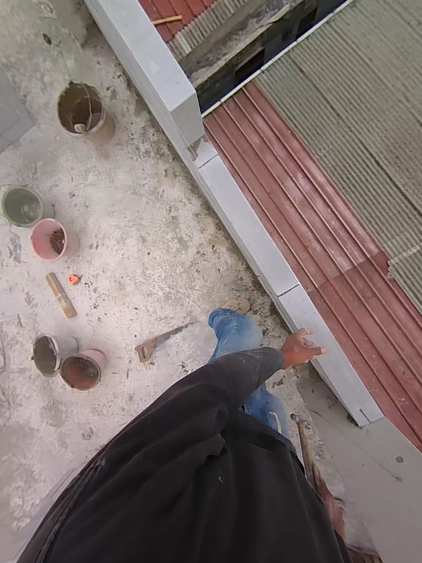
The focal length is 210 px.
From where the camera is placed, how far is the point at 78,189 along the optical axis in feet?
4.419

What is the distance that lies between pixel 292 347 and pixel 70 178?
161.2cm

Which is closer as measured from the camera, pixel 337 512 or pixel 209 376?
pixel 209 376

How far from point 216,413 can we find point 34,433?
181.3 cm

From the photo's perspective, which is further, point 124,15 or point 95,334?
point 95,334

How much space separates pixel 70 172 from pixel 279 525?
176.9 cm

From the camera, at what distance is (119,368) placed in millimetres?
1373

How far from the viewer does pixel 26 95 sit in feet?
4.327

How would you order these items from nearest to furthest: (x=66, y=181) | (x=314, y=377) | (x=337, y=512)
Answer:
(x=337, y=512), (x=314, y=377), (x=66, y=181)

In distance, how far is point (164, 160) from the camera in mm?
1264

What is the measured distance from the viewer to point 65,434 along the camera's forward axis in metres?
1.403

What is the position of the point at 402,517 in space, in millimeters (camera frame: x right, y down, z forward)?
(504, 619, 549)

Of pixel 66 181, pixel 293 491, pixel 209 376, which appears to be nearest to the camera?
pixel 293 491

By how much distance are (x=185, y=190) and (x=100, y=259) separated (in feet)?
2.310

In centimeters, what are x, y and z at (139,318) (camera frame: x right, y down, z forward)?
(-46.4, 24.0, 135.4)

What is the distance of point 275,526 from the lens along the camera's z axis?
204 mm

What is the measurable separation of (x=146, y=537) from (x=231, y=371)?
0.282 metres

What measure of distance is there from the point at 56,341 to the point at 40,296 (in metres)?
0.369

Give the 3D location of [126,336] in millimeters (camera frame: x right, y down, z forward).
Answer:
(-549, 361, 1360)

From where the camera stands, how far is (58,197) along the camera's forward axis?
136.0 centimetres

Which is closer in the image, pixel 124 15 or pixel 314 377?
pixel 124 15

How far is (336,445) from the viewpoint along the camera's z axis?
0.779 m

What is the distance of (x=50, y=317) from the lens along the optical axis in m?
1.397
